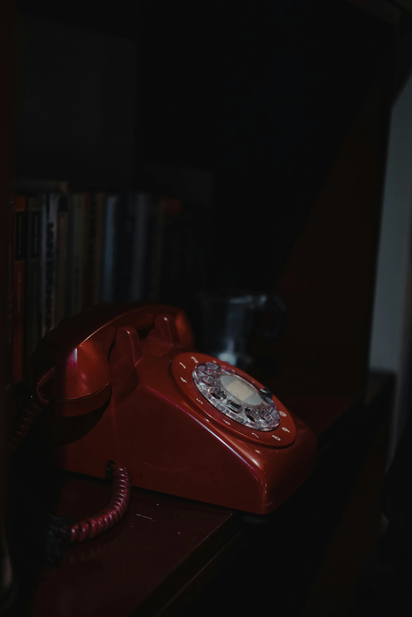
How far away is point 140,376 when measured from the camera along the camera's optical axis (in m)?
0.58

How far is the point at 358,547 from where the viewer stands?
1.11 metres

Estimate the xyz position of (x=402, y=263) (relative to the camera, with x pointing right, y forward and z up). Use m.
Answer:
(0.46, 1.26, 0.10)

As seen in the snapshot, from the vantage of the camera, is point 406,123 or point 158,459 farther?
point 406,123

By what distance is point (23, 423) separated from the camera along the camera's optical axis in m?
0.56

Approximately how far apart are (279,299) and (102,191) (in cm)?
37

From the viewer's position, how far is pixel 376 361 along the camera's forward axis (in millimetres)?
1319

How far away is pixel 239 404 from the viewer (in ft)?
2.01

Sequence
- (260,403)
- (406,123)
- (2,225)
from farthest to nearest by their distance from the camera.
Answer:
(406,123) > (260,403) > (2,225)

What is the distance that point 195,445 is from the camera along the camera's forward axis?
21.3 inches

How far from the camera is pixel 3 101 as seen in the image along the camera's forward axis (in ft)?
1.10

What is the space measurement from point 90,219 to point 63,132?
255 mm

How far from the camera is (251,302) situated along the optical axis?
981 millimetres

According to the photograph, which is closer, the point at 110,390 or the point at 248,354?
the point at 110,390

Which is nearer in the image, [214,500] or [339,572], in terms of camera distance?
[214,500]

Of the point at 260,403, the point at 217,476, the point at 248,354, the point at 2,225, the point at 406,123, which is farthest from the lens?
the point at 406,123

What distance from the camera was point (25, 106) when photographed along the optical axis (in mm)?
933

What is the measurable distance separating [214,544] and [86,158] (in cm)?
81

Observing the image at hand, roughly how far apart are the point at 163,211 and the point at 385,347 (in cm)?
66

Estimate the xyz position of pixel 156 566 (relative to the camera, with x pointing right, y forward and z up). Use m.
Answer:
(-0.04, 0.45, -0.22)

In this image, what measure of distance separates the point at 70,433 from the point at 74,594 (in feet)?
0.60

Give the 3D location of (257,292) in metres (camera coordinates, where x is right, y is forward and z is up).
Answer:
(0.10, 1.03, 0.03)

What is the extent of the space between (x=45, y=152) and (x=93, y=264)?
0.85 ft
